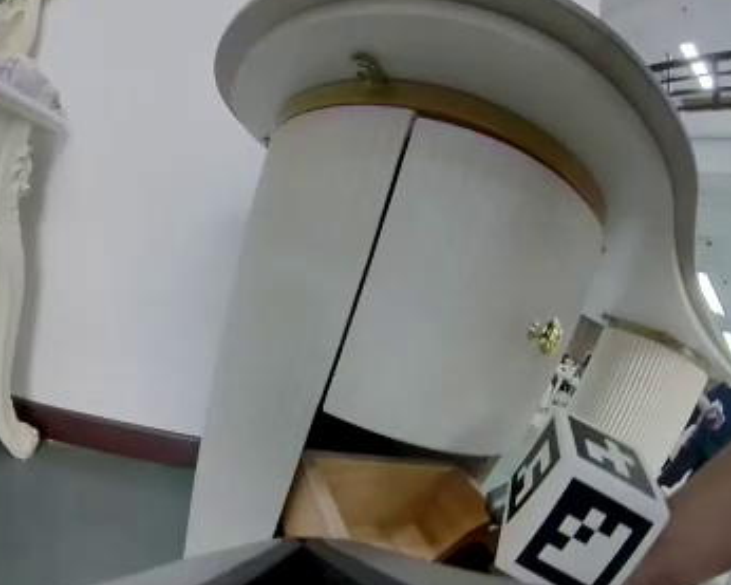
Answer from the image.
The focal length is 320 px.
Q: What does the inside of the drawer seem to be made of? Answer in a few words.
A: Light brown wood
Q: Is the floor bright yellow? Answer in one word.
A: No
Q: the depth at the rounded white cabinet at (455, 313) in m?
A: About 0.225m.
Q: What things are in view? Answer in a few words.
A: Cabinet, open drawer, marker cube, wall, floor
